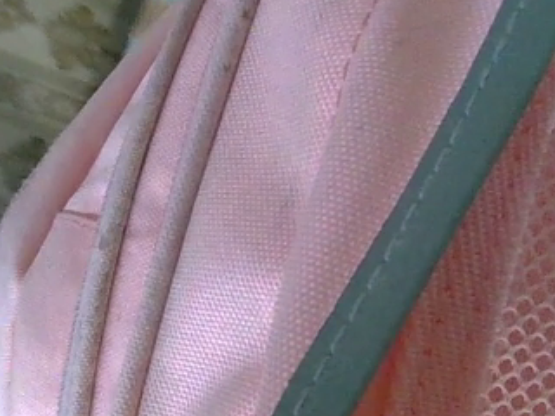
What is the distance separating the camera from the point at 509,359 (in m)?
0.103

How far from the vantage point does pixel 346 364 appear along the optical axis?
0.249 ft

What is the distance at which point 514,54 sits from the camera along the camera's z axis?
8.1 cm

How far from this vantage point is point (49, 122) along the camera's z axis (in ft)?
2.299

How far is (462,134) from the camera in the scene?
80 millimetres

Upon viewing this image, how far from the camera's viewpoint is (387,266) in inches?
3.05

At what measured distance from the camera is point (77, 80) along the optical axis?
0.706 m

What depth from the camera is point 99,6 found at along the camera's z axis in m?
0.697

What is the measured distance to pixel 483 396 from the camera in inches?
4.01
